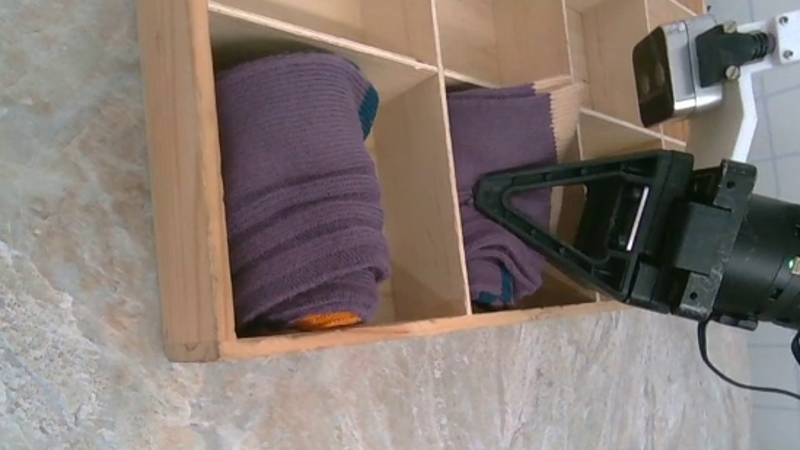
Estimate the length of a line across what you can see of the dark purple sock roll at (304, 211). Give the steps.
Actual size ≈ 8.8 cm
Edges: (292, 55), (313, 313)
Size in pixels = √((313 - 292)² + (313 - 55)²) = 259 px
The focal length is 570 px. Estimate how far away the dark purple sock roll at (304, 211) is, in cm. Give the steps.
Distance from the camera = focal length · actual size / size in pixels = 570 · 8.8 / 259 = 19.4 cm
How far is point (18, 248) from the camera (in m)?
0.186
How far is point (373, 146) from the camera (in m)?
0.281
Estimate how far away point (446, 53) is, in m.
0.323
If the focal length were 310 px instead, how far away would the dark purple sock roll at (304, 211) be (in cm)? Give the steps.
Distance from the camera = focal length · actual size / size in pixels = 310 · 8.8 / 259 = 10.5 cm
